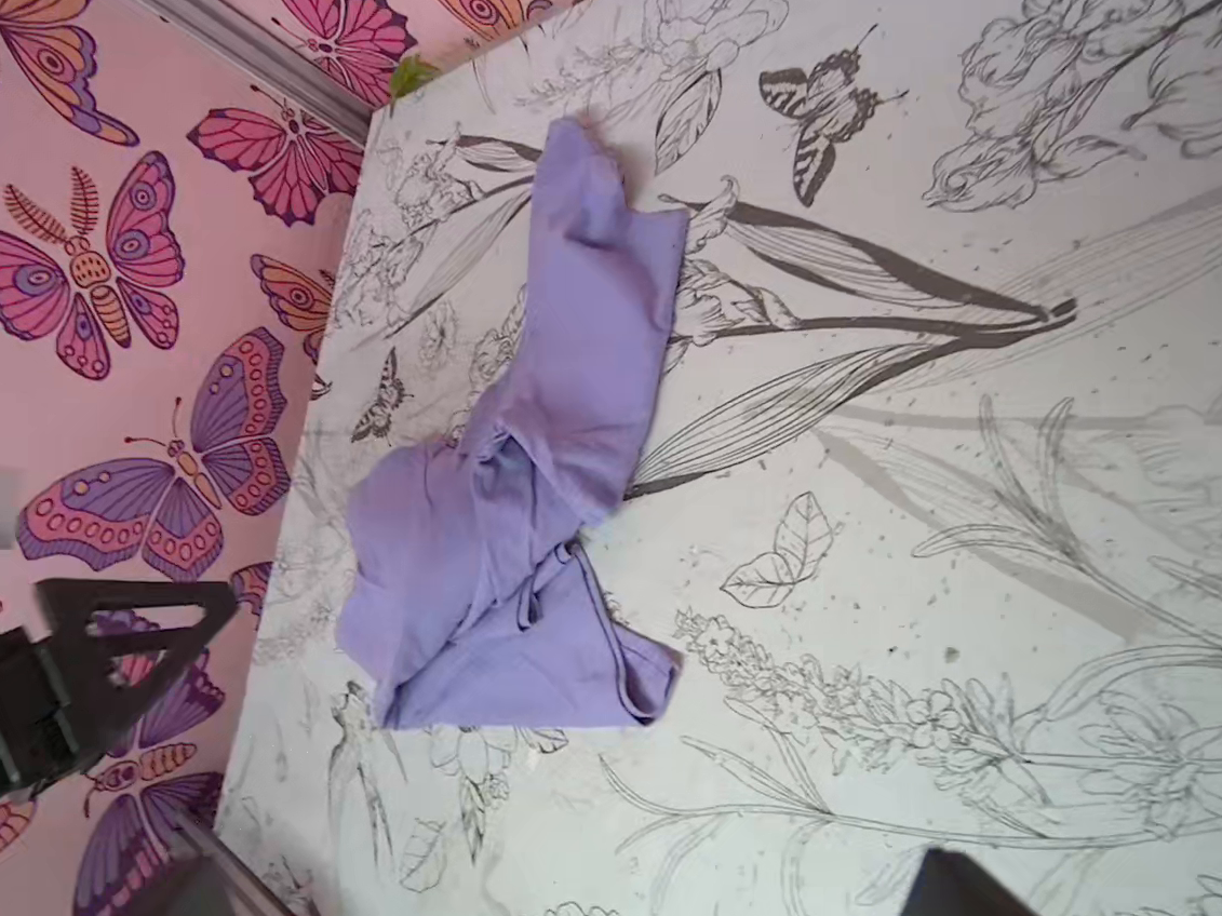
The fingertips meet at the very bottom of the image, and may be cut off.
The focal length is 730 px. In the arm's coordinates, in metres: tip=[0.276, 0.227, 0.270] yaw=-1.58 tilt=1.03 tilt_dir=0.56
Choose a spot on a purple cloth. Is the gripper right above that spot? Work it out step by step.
Purple cloth: pixel (477, 625)
Spot straight below the gripper: (1027, 819)
Offset right in the picture ≈ -0.284 m
Offset up in the picture ≈ 0.096 m
Picture right, in the arm's axes = (cos(yaw), sin(yaw)) = (cos(-1.58), sin(-1.58)) = (-0.009, -1.000)
Picture up, in the arm's axes = (-sin(yaw), cos(yaw)) = (1.000, -0.009)
Move = offset right * picture right + offset up * picture up = -0.284 * (-0.009, -1.000) + 0.096 * (1.000, -0.009) = (0.099, 0.283) m
New position = tip + move = (0.276, 0.227) + (0.099, 0.283) = (0.375, 0.510) m
Length of the move = sqrt(0.099^2 + 0.283^2) = 0.300 m
Lined up (within 0.02 m)? 0.300 >= 0.02, so no
